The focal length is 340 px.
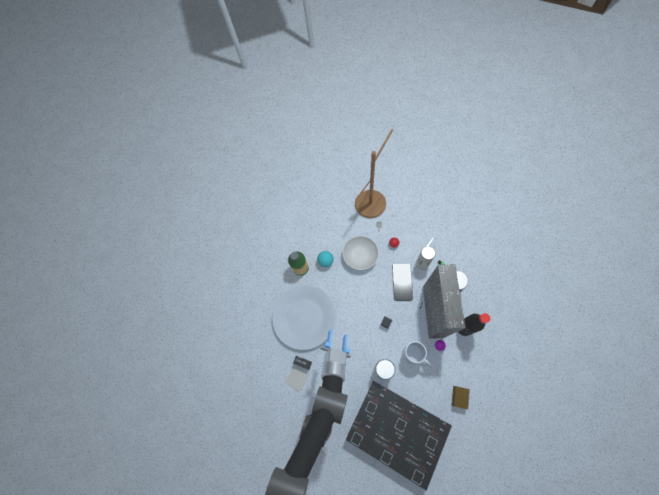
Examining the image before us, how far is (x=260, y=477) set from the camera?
1173mm

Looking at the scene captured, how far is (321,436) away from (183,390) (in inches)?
27.26

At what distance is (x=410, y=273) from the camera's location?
137.2cm

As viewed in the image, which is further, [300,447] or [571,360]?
[571,360]

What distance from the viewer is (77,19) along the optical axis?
2.11 meters

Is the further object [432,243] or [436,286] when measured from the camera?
[432,243]

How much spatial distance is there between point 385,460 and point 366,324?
0.45m

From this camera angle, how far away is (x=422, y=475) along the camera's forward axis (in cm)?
108.6

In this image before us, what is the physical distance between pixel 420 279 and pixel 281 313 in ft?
1.86

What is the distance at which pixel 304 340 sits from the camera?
1.31 metres

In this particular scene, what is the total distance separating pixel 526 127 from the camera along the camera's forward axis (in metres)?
1.58

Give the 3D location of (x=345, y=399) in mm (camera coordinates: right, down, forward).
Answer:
(43, 403, 912)

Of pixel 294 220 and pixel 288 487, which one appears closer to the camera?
pixel 288 487

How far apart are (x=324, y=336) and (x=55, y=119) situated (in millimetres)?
1844

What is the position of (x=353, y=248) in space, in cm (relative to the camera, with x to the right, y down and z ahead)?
(10.1, 0.5, 143.2)

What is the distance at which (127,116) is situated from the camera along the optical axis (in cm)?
180.0

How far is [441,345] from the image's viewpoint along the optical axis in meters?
1.24

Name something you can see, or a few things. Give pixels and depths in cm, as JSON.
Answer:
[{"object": "block", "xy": [460, 397], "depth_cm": 117.6}, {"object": "tile", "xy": [296, 378], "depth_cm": 127.3}, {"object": "bowl", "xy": [360, 252], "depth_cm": 142.4}, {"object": "bottle", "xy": [298, 263], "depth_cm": 130.5}]
